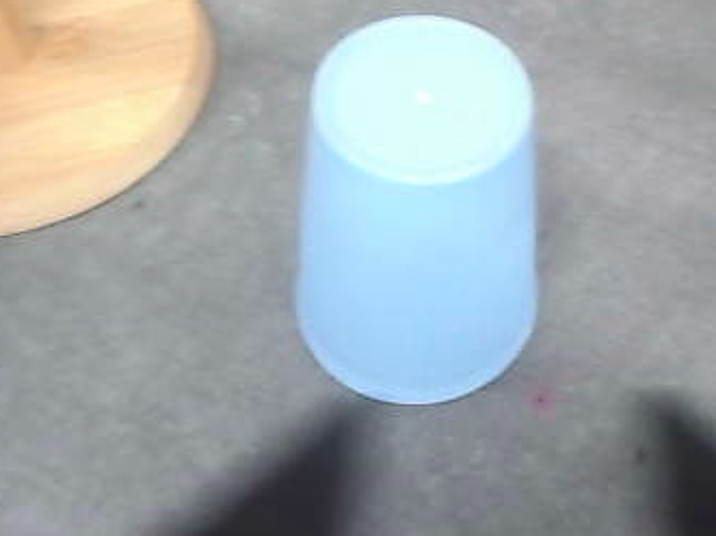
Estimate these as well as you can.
Give me the depth of the blue cup at (416, 292).
A) 512 millimetres
B) 271 millimetres
B
Determine whether the blue cup at (416, 292) is wider than 160 millimetres.
A) Yes
B) No
B
